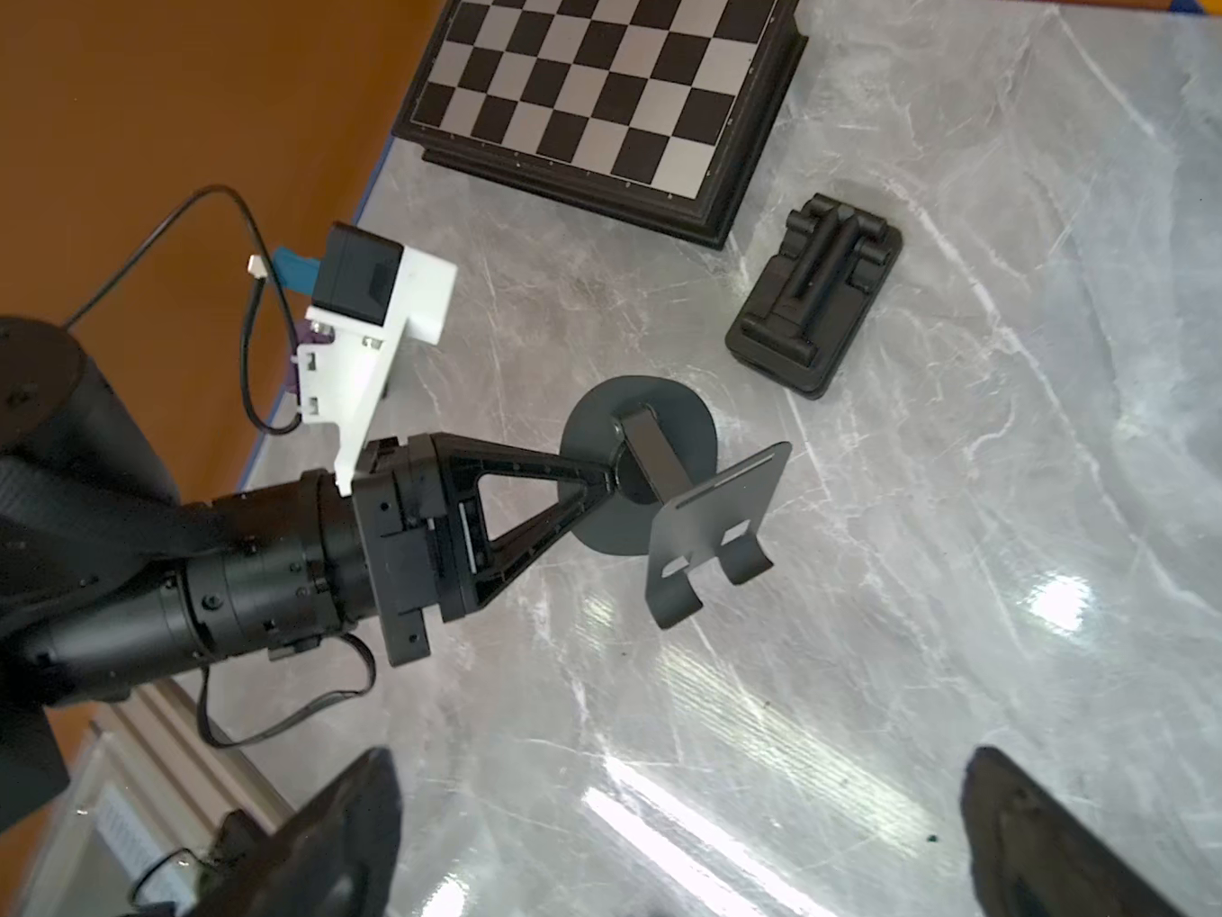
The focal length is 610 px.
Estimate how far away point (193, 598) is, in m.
0.203
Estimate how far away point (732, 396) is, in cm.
41.2
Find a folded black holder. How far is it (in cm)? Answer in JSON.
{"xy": [814, 297], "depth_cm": 36.9}
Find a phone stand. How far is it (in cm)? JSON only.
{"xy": [660, 469], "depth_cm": 26.4}
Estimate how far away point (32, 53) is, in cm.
41.7
